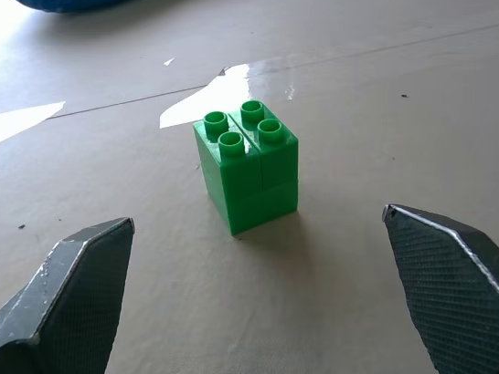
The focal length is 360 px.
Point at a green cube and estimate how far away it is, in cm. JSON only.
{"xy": [249, 151], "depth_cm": 13.3}
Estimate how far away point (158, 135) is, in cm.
21.3
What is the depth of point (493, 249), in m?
0.068
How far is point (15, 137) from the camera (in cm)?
23.1
